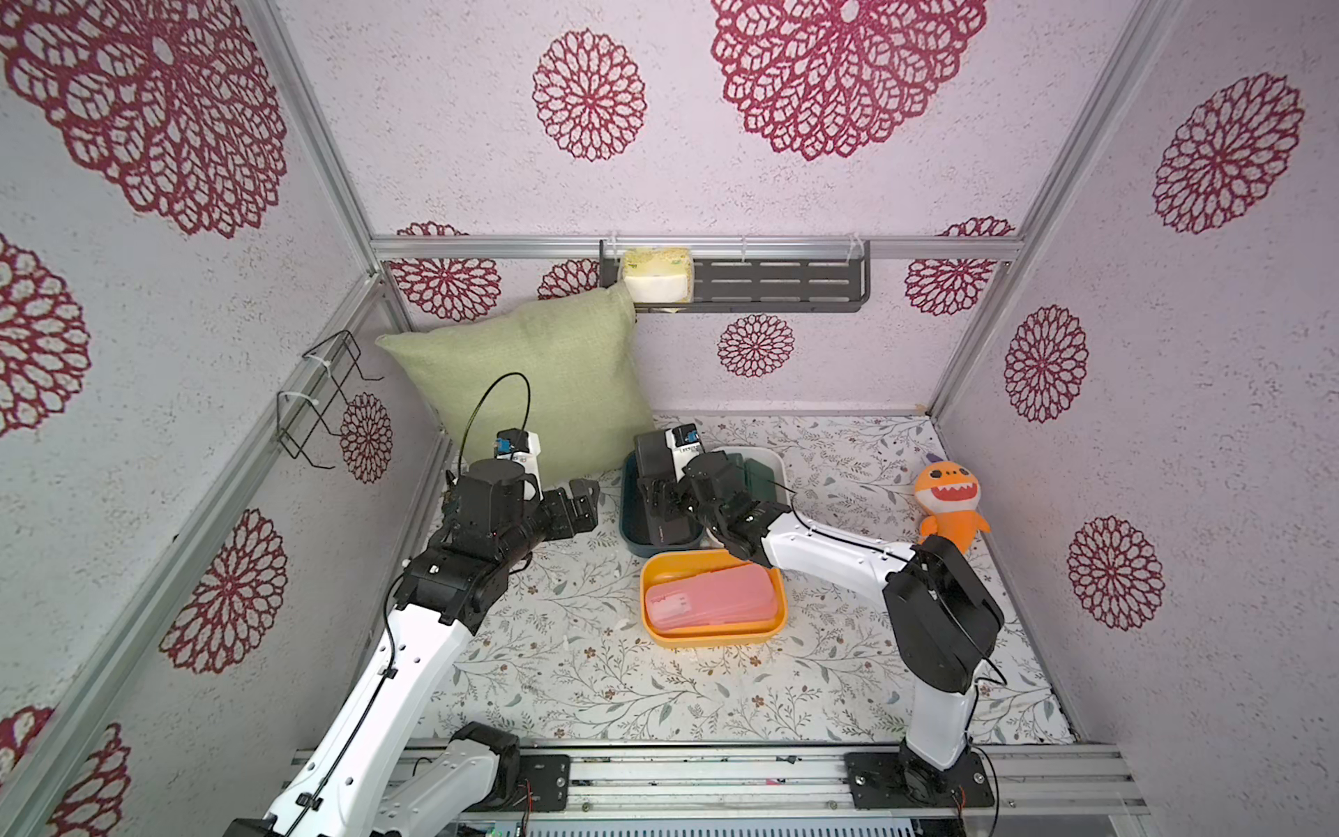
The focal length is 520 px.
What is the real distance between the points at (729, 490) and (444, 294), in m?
0.73
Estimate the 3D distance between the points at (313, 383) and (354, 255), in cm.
29.6
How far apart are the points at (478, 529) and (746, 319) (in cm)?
77.6
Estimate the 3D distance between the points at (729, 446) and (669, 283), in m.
0.41
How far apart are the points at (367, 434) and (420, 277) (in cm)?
32.0
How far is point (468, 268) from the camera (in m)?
1.00
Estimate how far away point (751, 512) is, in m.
0.70
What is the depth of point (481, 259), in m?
0.98
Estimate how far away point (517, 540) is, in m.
0.58
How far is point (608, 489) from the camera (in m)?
1.11
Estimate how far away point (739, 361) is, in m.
1.19
